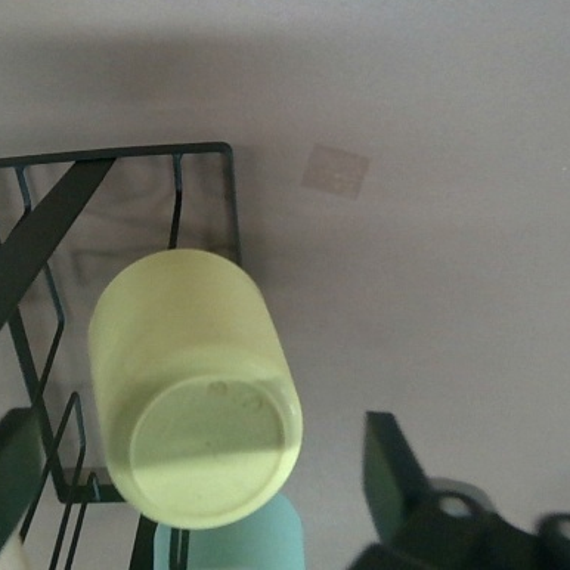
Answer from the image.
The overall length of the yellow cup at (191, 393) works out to 0.096 m.
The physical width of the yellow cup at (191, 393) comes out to 0.058 m.
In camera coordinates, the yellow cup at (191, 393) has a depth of 0.159 m.
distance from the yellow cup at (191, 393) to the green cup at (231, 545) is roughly 0.129 m
